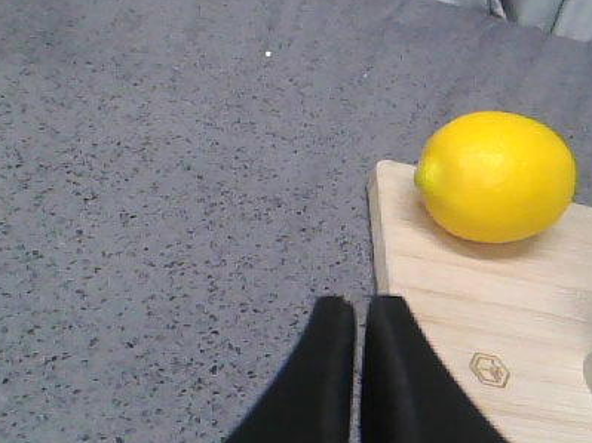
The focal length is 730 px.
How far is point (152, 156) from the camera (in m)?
0.380
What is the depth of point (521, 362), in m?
0.315
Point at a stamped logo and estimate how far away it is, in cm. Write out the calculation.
Location: (488, 369)
Opposite edges: (471, 364), (509, 376)
Size in the image = √((509 - 471)² + (376 - 364)²) = 40 px
Actual size ≈ 1.7 cm
Distance from the camera = focal length · actual size / size in the image = 730 · 1.7 / 40 = 31.0 cm
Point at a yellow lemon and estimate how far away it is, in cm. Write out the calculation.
Location: (496, 177)
Opposite edges: (416, 177), (574, 177)
Size in the image = 574 - 416 = 158 px
Actual size ≈ 7.9 cm
Distance from the camera = focal length · actual size / size in the image = 730 · 7.9 / 158 = 36.5 cm
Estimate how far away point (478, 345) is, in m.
0.314
